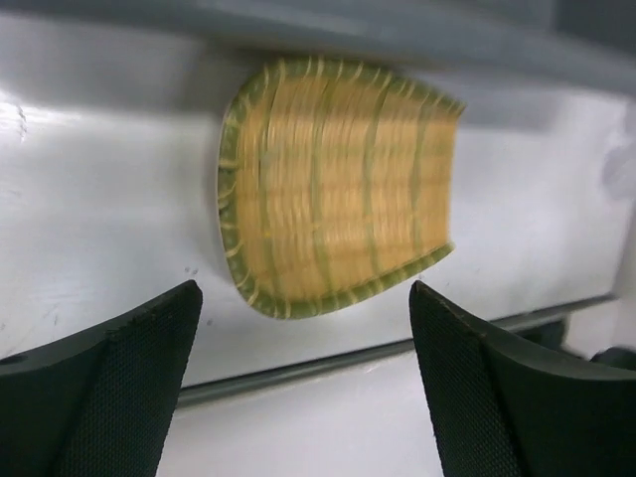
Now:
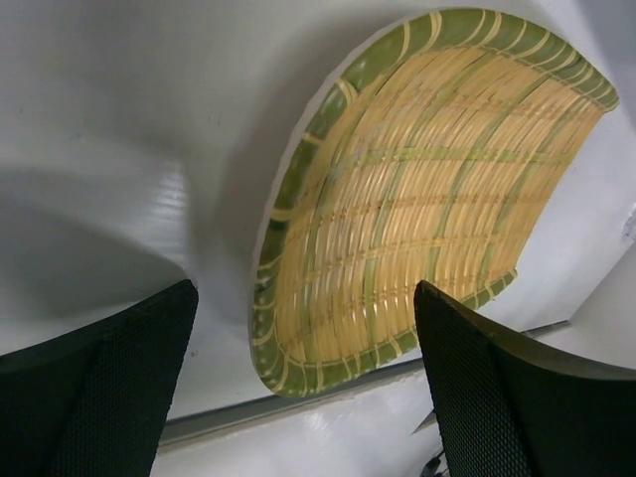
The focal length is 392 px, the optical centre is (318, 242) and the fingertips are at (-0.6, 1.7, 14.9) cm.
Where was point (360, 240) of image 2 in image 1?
[302, 214]
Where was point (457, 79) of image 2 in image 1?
[324, 99]
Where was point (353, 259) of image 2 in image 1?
[301, 229]
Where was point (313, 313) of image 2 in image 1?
[276, 262]
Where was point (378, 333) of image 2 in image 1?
[334, 284]
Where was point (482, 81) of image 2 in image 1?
[342, 100]
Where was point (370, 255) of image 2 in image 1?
[315, 227]
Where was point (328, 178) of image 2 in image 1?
[261, 161]
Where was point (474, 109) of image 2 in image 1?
[350, 119]
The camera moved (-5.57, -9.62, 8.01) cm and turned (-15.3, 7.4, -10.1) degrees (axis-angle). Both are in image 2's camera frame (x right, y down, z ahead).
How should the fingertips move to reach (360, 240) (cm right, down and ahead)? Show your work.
In image 1: (302, 214)
Lens distortion: small
Without the rotation = (302, 214) rotated by (15.3, -7.4, 10.1) degrees = (264, 96)
Disparity in y = 96 - 240 = -144 px
Pixels from centre = 96 - 242 = -146 px
Depth = (focal length * move down - pixels from centre * move ahead) / disparity = (392 * (-9.62) - (-146) * 8.01) / (-144) = (-3771.04 - (-1169.46)) / (-144) = -2601.58 / (-144) = 18.1 cm
Right of the camera = (x - centre x) * depth / focal length = (360 - 318) * 18.1 / 392 = 1.9 cm
Down from the camera = (y - centre y) * depth / focal length = (240 - 242) * 18.1 / 392 = -0.1 cm
From the fingertips = (right, down, depth) - fingertips = (1.9, -0.1, 18.1) - (-0.6, 1.7, 14.9) = (2.5, -1.8, 3.2) cm
Between the fingers? no
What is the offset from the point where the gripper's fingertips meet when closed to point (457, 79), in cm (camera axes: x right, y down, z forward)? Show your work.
In image 1: (324, 99)
Lens distortion: small
Without the rotation = (324, 99) rotated by (15.3, -7.4, 10.1) degrees = (309, -37)
Disparity in x = 309 - 457 = -148 px
Pixels from centre = 309 - 318 = -9 px
Depth = (focal length * move right - pixels from centre * move ahead) / disparity = (392 * (-5.57) - (-9) * 8.01) / (-148) = (-2183.44 - (-72.09)) / (-148) = -2111.35 / (-148) = 14.3 cm
Right of the camera = (x - centre x) * depth / focal length = (457 - 318) * 14.3 / 392 = 5.1 cm
Down from the camera = (y - centre y) * depth / focal length = (79 - 242) * 14.3 / 392 = -5.9 cm
From the fingertips = (right, down, depth) - fingertips = (5.1, -5.9, 14.3) - (-0.6, 1.7, 14.9) = (5.7, -7.6, -0.6) cm
Between the fingers? no
